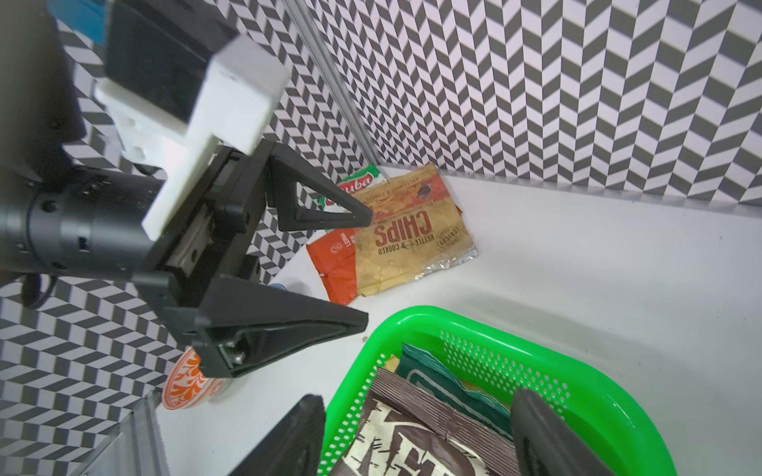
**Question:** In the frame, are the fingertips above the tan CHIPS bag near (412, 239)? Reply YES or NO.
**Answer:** NO.

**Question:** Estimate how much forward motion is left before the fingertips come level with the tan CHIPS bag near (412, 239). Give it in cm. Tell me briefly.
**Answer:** 37.9 centimeters more.

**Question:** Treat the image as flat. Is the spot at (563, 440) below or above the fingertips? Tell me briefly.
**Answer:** In the image, the spot at (563, 440) is below the fingertips.

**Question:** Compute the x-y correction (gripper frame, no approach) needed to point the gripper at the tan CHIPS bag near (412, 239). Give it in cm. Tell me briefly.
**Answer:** Go 1.6 centimeters to the right and 11.5 centimeters down.

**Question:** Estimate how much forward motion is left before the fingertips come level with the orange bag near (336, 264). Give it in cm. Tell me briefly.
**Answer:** 39.2 centimeters more.

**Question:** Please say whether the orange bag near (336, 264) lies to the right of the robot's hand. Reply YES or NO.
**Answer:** NO.

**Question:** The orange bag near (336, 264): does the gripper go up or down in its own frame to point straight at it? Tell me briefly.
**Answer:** It's down.

